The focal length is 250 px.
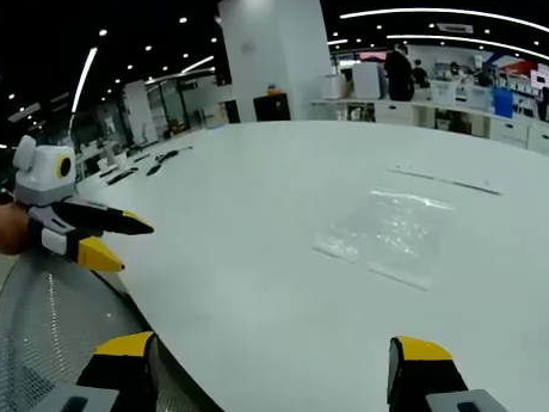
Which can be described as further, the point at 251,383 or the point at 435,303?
the point at 435,303

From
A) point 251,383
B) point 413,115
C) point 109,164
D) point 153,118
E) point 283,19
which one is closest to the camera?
point 251,383

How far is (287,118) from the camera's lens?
9.412 feet

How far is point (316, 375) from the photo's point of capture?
0.183 meters

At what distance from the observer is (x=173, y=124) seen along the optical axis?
593.5 centimetres

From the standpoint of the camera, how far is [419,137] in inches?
31.79

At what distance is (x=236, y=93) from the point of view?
11.103 feet

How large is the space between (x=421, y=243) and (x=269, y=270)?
22.0 centimetres

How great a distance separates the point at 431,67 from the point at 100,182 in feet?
23.342

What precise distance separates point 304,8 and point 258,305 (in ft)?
12.039

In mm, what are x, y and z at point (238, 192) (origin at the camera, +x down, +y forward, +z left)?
(-30, 574, 83)

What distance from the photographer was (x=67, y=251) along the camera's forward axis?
181mm

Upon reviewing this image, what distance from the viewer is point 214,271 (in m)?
0.336

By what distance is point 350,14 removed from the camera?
3977 mm

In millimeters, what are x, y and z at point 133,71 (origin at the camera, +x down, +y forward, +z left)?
(-3414, 4913, 3492)

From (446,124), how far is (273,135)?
4.405 metres

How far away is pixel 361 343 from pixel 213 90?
22.335ft

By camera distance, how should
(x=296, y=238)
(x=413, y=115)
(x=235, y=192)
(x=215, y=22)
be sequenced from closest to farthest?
(x=296, y=238)
(x=235, y=192)
(x=413, y=115)
(x=215, y=22)

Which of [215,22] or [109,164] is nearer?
[109,164]

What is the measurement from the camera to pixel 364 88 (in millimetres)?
2303

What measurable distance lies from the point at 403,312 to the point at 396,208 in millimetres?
225

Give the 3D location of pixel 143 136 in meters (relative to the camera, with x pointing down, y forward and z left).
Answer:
(-1.819, 5.715, 3.351)

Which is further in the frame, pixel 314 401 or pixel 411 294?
pixel 411 294
